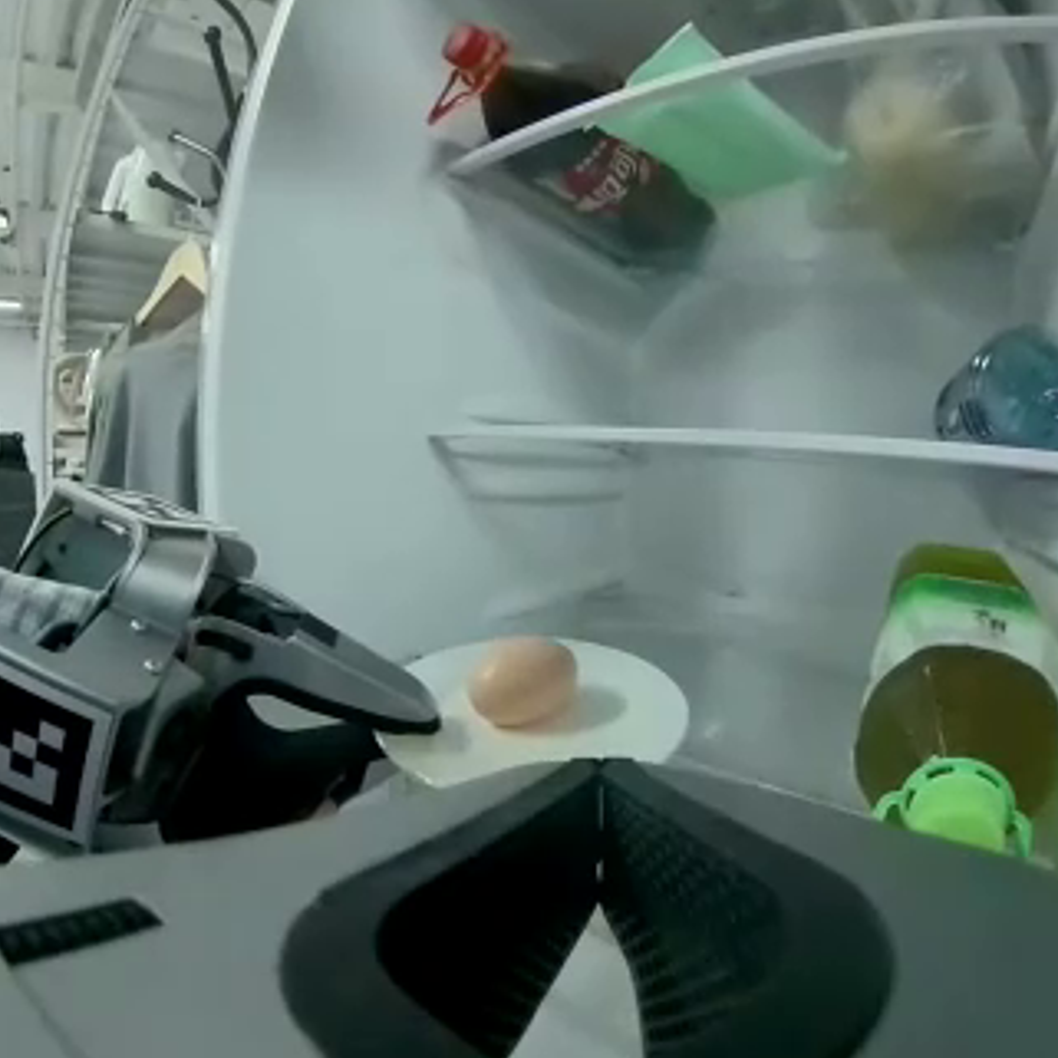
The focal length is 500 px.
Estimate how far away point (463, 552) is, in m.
0.40
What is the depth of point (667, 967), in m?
0.08
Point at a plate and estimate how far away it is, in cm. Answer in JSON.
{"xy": [617, 703], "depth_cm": 23.7}
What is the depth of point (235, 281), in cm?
22.3
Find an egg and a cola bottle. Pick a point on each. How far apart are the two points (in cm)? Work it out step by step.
Egg: pixel (522, 677), depth: about 22.2 cm
Cola bottle: pixel (568, 156), depth: about 31.1 cm
Difference across the image: about 34.0 cm
Depth difference = 31.1 - 22.2 = 8.9 cm
Total distance = sqrt(difference across the image^2 + depth difference^2) = sqrt(34.0^2 + 8.9^2) = 35.1 cm
